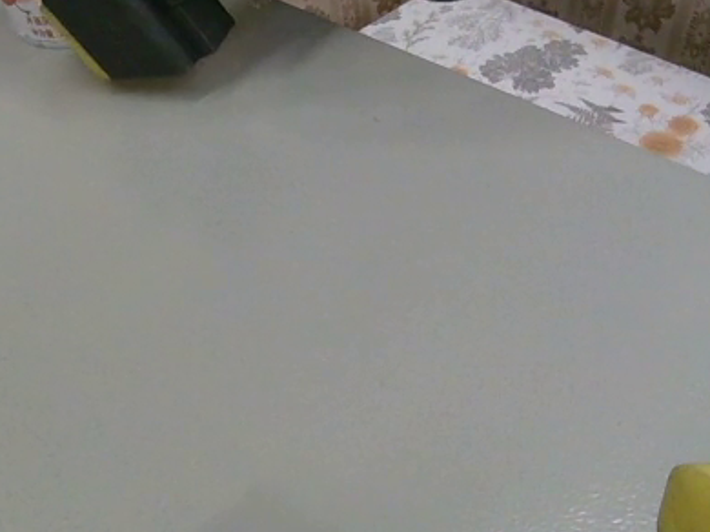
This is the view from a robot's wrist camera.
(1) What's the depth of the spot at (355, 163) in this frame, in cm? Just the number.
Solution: 22.6
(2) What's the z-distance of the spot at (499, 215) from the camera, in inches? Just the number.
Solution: 8.1
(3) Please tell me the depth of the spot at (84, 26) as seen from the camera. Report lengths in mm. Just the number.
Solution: 243
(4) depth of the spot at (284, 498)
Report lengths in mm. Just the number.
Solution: 155
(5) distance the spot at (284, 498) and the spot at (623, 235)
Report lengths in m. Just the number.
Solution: 0.115
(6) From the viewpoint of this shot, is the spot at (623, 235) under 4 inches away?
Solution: No
